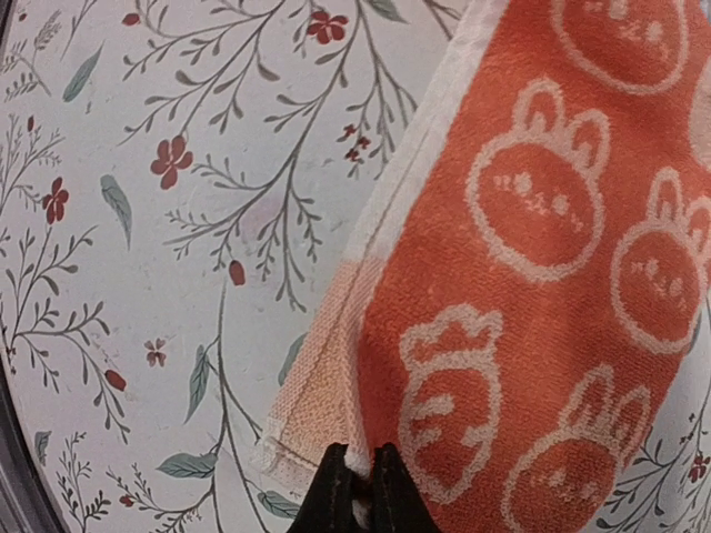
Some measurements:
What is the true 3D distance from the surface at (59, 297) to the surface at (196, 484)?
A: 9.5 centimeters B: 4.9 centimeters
A
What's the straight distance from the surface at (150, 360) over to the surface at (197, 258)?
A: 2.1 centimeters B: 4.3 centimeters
B
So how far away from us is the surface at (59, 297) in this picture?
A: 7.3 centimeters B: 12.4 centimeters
B
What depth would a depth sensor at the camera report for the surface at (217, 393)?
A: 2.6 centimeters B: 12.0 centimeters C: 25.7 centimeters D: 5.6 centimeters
B
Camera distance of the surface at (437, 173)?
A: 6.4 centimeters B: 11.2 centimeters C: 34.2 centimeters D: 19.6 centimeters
B
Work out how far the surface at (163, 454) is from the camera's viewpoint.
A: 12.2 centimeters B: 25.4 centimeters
A
